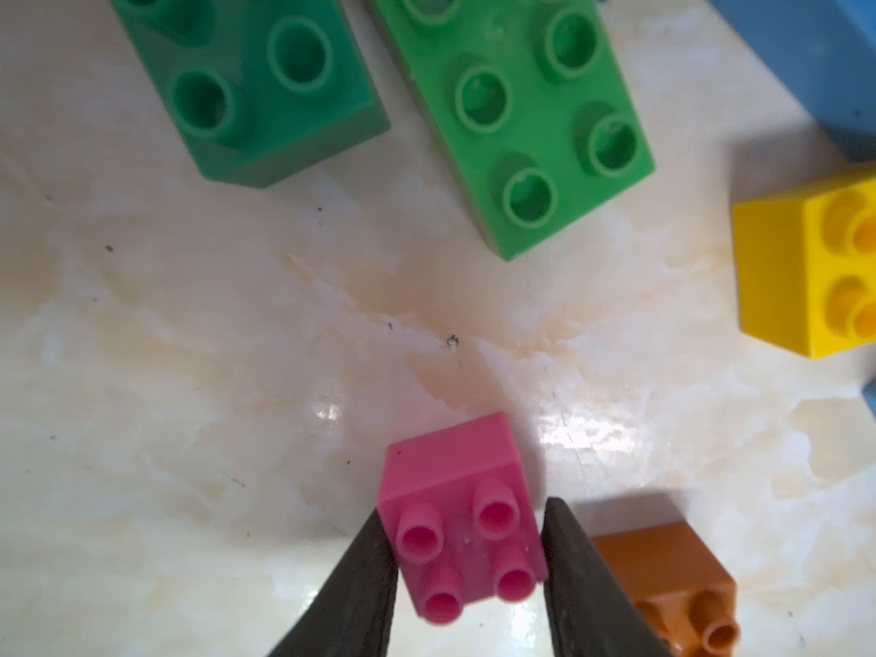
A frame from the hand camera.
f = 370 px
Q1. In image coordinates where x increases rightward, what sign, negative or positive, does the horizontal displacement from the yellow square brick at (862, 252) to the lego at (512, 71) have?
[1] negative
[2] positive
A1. 1

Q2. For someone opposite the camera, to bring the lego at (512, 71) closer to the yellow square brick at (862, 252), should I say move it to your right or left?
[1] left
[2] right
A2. 1

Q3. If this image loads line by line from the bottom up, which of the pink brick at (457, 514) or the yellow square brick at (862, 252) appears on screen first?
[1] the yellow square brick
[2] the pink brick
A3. 2

